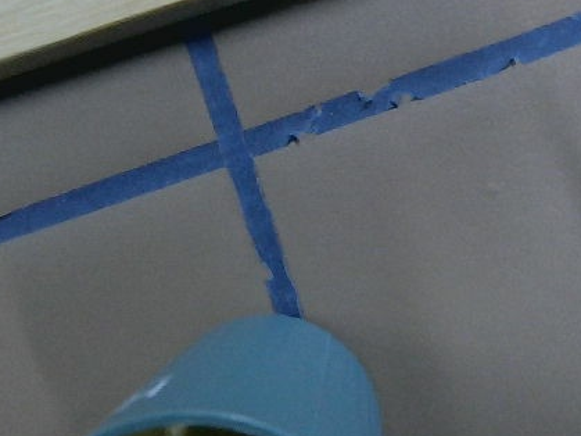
What's the camera depth reading for the surface at 427,281? Roughly is fine.
=> 21cm
From the camera, how far is the surface at 372,70? Roughly is fine.
=> 21cm
Is the surface at 246,165 out past 39cm from the camera? Answer yes or no.
=> no
What's the as-the-crow-flies distance from the surface at 103,303 to the surface at 573,215? Roughly is fine.
=> 17cm
If I drew a straight line from the surface at 246,165 to the surface at 401,399, how long would it be? Roughly is fine.
=> 10cm
